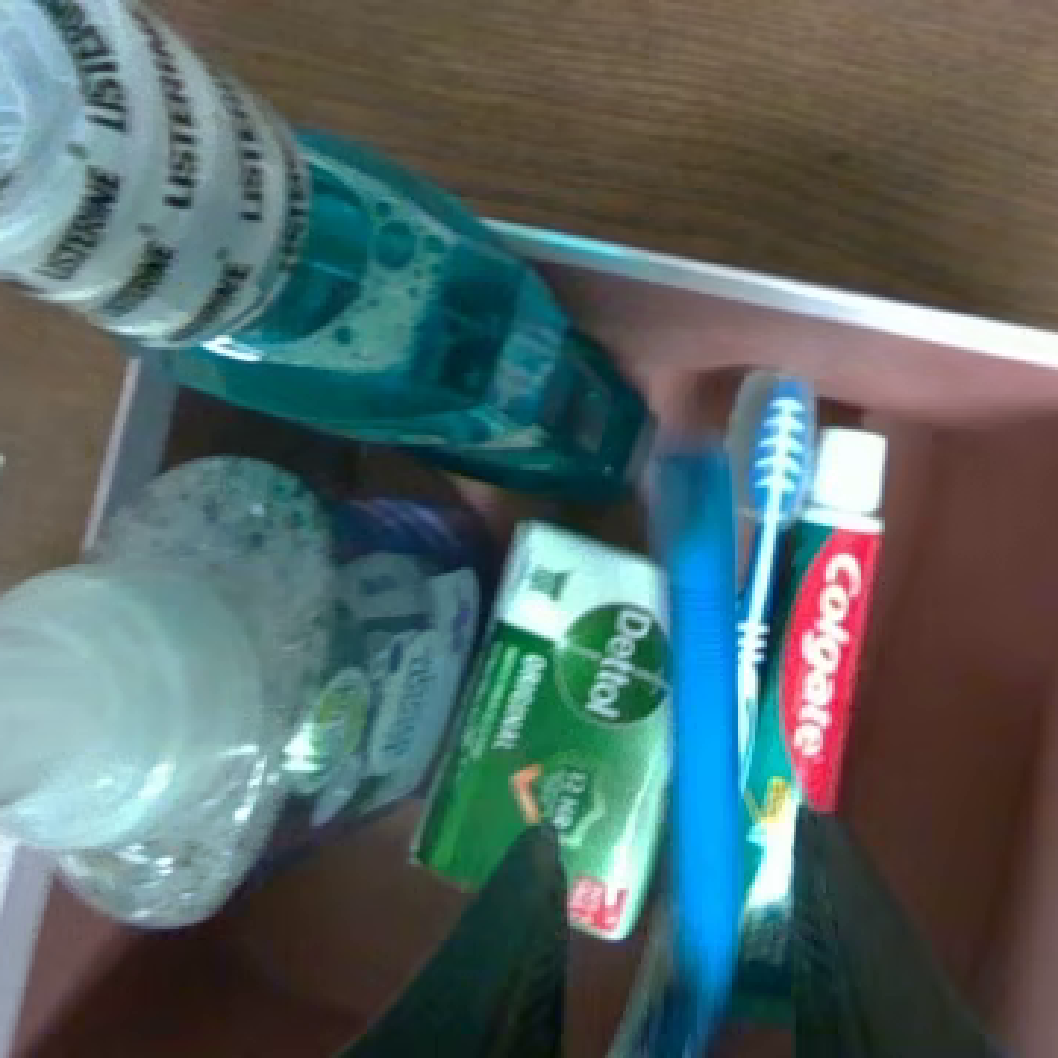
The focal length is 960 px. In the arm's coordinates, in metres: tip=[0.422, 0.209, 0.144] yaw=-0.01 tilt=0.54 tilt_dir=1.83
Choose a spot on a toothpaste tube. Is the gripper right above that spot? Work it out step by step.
Toothpaste tube: at (809, 680)
Where the gripper would land: (728, 728)
Error right in the image ~ 0.018 m
Error up in the image ~ 0.011 m
Image right, in the arm's axes = (cos(yaw), sin(yaw)) = (cos(-0.01), sin(-0.01)) = (1.000, -0.010)
Image up, in the arm's axes = (-sin(yaw), cos(yaw)) = (0.010, 1.000)
Move = error right * image right + error up * image up = 0.018 * (1.000, -0.010) + 0.011 * (0.010, 1.000) = (0.018, 0.011) m
New position = tip + move = (0.422, 0.209) + (0.018, 0.011) = (0.440, 0.220) m
Length of the move = sqrt(0.018**2 + 0.011**2) = 0.021 m
Lined up (within 0.02 m)? 0.021 >= 0.02, so no
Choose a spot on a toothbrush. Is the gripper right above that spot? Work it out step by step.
Toothbrush: at (771, 427)
Where the gripper would land: (728, 728)
Error right in the image ~ 0.009 m
Error up in the image ~ 0.069 m
Image right, in the arm's axes = (cos(yaw), sin(yaw)) = (cos(-0.01), sin(-0.01)) = (1.000, -0.010)
Image up, in the arm's axes = (-sin(yaw), cos(yaw)) = (0.010, 1.000)
Move = error right * image right + error up * image up = 0.009 * (1.000, -0.010) + 0.069 * (0.010, 1.000) = (0.010, 0.069) m
New position = tip + move = (0.422, 0.209) + (0.010, 0.069) = (0.432, 0.278) m
Length of the move = sqrt(0.010**2 + 0.069**2) = 0.070 m
Lined up (within 0.02 m)? 0.070 >= 0.02, so no
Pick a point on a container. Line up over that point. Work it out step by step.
Container: at (1044, 512)
Where the gripper would land: (728, 728)
Error right in the image ~ 0.074 m
Error up in the image ~ 0.051 m
Image right, in the arm's axes = (cos(yaw), sin(yaw)) = (cos(-0.01), sin(-0.01)) = (1.000, -0.010)
Image up, in the arm's axes = (-sin(yaw), cos(yaw)) = (0.010, 1.000)
Move = error right * image right + error up * image up = 0.074 * (1.000, -0.010) + 0.051 * (0.010, 1.000) = (0.075, 0.050) m
New position = tip + move = (0.422, 0.209) + (0.075, 0.050) = (0.497, 0.259) m
Length of the move = sqrt(0.075**2 + 0.050**2) = 0.090 m
Lined up before the move (within 0.02 m)? 0.090 >= 0.02, so no
